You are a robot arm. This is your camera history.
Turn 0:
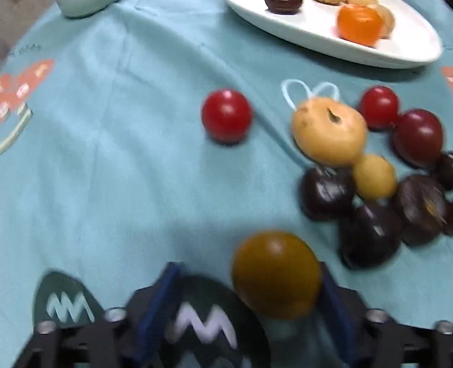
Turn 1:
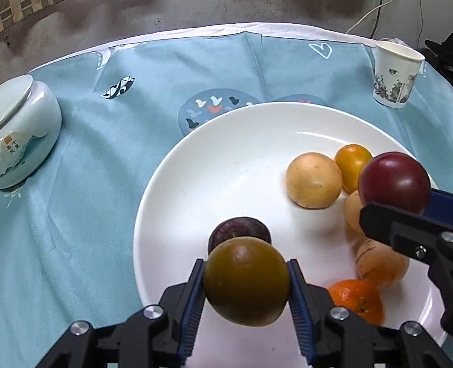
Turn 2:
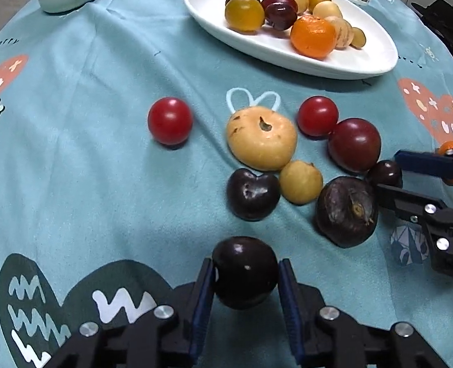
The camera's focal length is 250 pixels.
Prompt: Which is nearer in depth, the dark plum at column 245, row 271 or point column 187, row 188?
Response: The dark plum at column 245, row 271.

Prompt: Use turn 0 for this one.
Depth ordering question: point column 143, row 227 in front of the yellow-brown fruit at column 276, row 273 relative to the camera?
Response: No.

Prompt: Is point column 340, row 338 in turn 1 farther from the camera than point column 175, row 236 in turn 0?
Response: No.

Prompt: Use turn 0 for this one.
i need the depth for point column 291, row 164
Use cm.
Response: 14.5 cm.

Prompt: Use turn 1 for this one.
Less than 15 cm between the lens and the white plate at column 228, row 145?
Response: No.

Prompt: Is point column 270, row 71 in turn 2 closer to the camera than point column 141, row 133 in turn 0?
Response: No.

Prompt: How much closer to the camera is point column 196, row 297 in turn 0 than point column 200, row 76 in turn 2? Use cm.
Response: 8.5 cm.

